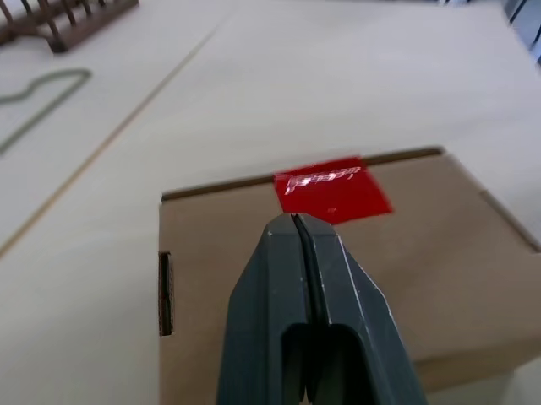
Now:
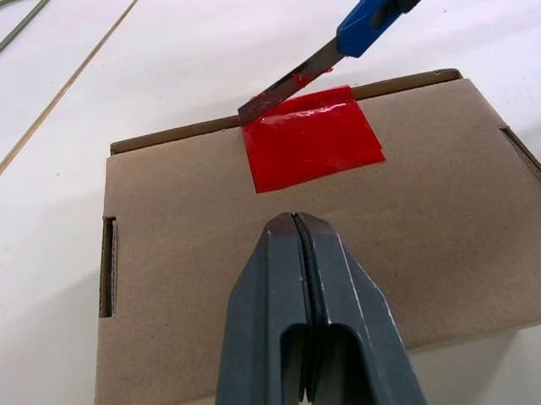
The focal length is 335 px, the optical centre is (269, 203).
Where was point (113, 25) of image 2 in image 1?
[139, 102]
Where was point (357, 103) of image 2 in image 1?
[367, 168]
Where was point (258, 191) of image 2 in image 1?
hidden
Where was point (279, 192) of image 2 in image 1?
hidden
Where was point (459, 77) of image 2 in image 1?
[444, 151]
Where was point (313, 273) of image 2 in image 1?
on the gripper
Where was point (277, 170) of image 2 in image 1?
hidden
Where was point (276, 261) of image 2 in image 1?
on the gripper
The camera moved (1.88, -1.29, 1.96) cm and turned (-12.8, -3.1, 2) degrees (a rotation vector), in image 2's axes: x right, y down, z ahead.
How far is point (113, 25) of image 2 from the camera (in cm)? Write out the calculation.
Match in image 1: (139, 102)
Lens distortion: small
Corrected for the turn = (139, 102) rotated by (12.8, 3.1, -2) degrees = (143, 21)
Shift in x = 143 - 113 = 30 px
Pixels from centre = 143 - 269 = -126 px
Depth = (focal length * move right - pixels from centre * move ahead) / shift = (335 * 1.88 - (-126) * 1.96) / 30 = (629.8 - (-246.96)) / 30 = 876.76 / 30 = 29.2 cm
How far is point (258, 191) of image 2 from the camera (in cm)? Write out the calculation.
Match in image 1: hidden, so can't triangulate
Estimated depth ~ 11.5 cm
